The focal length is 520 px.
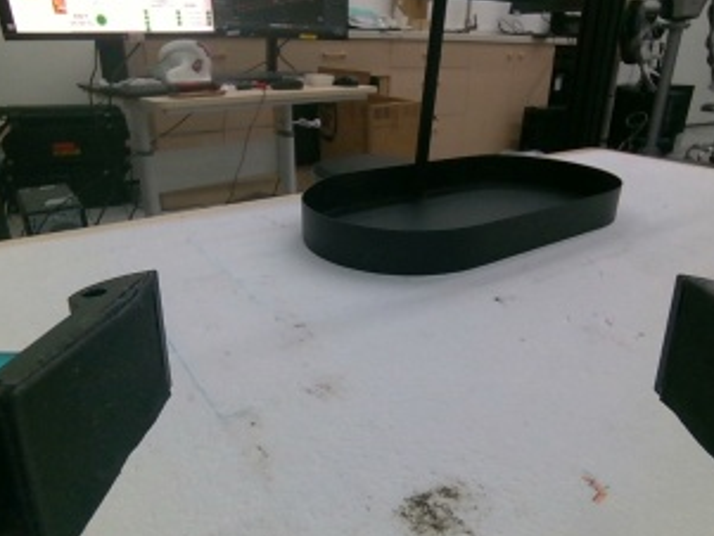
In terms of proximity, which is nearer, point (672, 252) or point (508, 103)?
point (672, 252)

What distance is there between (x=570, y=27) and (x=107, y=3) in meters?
2.227

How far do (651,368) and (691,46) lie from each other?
3406 mm

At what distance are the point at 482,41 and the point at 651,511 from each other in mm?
2610

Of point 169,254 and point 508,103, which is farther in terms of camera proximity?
point 508,103

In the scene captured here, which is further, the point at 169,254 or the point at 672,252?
the point at 672,252

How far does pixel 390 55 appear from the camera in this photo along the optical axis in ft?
7.547

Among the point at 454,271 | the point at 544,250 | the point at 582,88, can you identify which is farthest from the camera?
the point at 582,88

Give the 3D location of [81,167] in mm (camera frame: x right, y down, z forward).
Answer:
(-990, -363, 1849)

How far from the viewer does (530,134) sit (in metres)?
2.659

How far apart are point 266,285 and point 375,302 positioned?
72 millimetres

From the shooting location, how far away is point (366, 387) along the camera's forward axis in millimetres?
226

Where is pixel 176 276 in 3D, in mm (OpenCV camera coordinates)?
(-118, 5, 337)

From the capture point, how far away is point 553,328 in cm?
28.2

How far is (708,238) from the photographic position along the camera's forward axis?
446 millimetres

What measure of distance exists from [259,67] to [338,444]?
191.1 cm

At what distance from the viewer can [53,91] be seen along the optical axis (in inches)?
84.19

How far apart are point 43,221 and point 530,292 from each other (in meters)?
1.632

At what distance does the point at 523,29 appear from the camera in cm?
262.9

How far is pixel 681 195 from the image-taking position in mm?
586

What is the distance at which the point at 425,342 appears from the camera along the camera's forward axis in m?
0.264

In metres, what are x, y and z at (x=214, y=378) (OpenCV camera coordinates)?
(-0.063, 0.049, 0.230)

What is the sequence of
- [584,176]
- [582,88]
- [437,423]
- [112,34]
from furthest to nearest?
[582,88] → [112,34] → [584,176] → [437,423]
